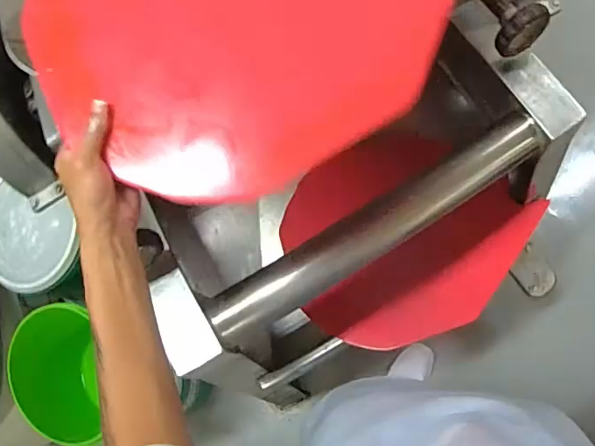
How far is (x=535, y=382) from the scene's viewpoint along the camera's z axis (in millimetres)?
1087

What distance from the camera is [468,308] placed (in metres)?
0.938

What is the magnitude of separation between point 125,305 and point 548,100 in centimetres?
65.0

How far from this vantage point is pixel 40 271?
1.010m

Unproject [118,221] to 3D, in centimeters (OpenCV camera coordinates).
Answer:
(-16.2, 0.4, 47.0)

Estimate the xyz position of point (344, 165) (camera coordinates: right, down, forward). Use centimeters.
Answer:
(9.6, -11.8, 109.9)

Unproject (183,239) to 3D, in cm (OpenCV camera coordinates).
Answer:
(-24.3, 4.0, 113.3)

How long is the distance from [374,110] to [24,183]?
1.801 ft

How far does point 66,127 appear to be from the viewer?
1.568 feet

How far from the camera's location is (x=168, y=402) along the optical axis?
45.4cm

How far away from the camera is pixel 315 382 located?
1461mm

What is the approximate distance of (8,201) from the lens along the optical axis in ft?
3.526

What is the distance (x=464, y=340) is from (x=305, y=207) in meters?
0.554

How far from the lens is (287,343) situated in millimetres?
1068

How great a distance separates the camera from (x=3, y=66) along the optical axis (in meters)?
0.700
